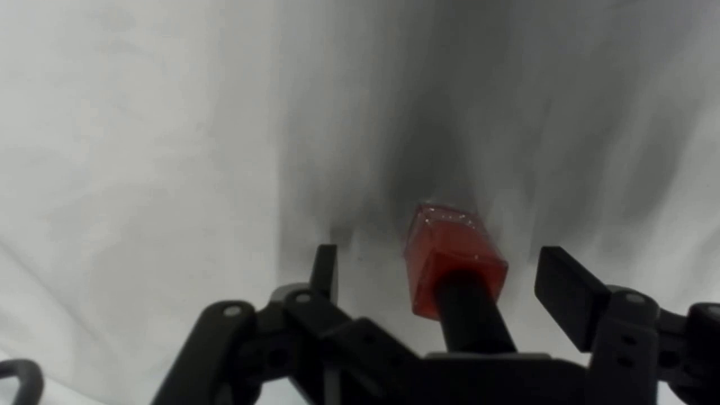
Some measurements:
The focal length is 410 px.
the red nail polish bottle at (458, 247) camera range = 5.3 inches.
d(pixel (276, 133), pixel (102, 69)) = 2.7 inches.
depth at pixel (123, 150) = 6.7 inches.
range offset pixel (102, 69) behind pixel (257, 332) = 1.9 inches.
